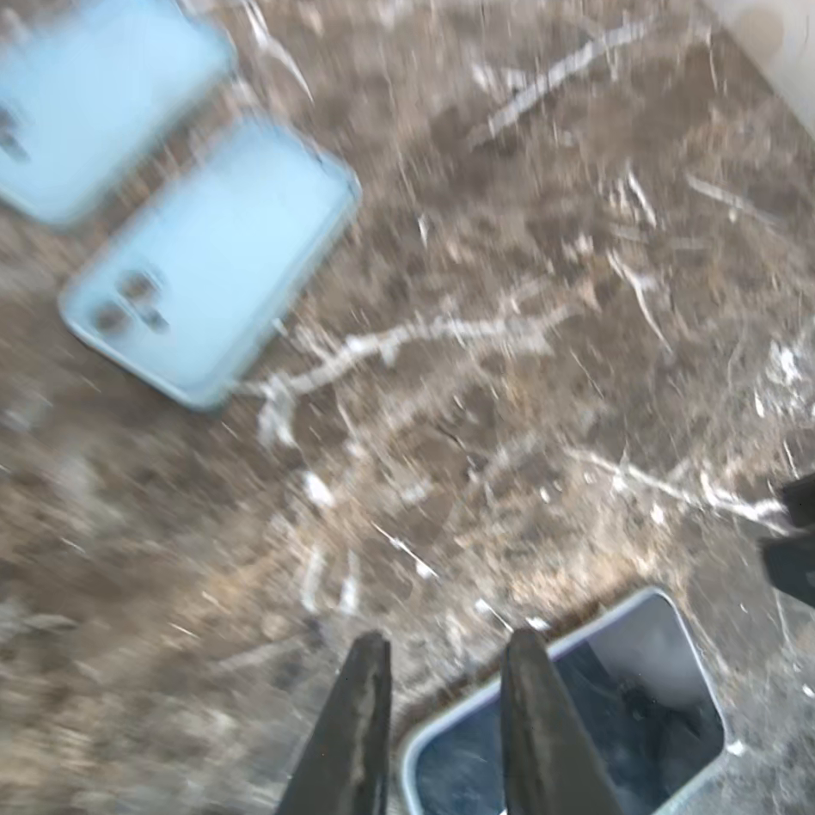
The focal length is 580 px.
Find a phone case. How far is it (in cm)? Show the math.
Location: (47, 118)
Endpoints: (23, 38), (142, 158)
Size in the image = sqrt((142 - 23)**2 + (158 - 38)**2) = 169 px
Actual size ~ 8.6 cm
Distance = focal length * actual size / size in the image = 580 * 8.6 / 169 = 29.5 cm
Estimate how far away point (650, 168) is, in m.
0.424
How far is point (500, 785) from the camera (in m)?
0.231
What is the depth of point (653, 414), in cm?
33.8
